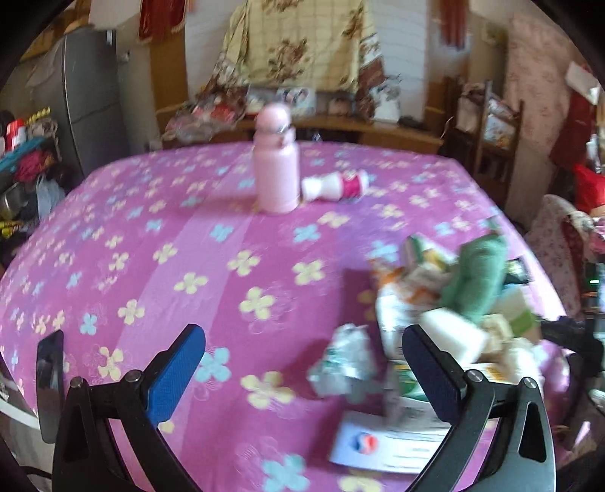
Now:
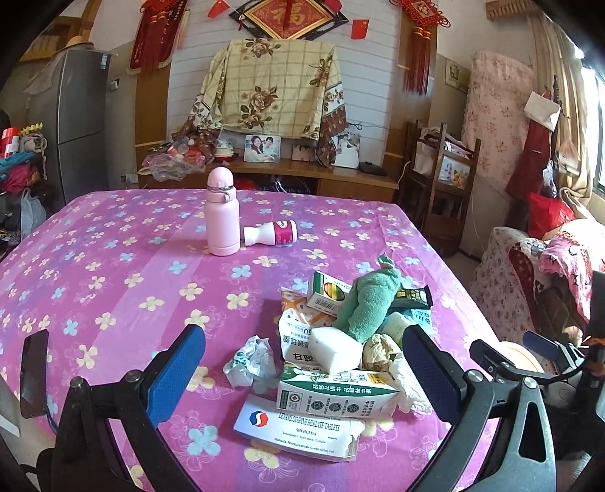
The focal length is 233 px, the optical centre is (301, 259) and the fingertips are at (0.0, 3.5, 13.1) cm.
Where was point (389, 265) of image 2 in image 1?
[495, 230]
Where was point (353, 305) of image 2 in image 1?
[461, 280]
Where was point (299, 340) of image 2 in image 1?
[399, 326]
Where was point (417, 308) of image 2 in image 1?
[512, 283]
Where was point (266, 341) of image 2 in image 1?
[361, 330]
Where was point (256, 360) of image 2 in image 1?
[351, 357]
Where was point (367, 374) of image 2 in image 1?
[485, 368]
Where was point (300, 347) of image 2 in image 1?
[400, 335]
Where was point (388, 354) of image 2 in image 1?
[502, 342]
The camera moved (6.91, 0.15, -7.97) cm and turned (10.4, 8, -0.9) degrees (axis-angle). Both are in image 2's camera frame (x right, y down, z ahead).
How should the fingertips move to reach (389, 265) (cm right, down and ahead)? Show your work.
In image 1: (495, 230)
Lens distortion: too large to triangulate
Depth by eye ~ 28.8 cm
Right of the camera ~ 11.4 cm
Down from the camera ~ 0.7 cm
Offset = (right, down, depth) - fingertips = (11.4, 0.7, 28.8) - (0.0, 3.5, 13.1) = (11.4, -2.8, 15.7) cm
Would closing now pinch that exact spot? no
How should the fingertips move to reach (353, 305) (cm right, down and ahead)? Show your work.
In image 1: (461, 280)
Lens distortion: too large to triangulate
Depth by eye ~ 28.9 cm
Right of the camera ~ 6.6 cm
Down from the camera ~ 5.8 cm
Offset = (right, down, depth) - fingertips = (6.6, 5.8, 28.9) - (0.0, 3.5, 13.1) = (6.6, 2.3, 15.8) cm
Would closing now pinch that exact spot? no
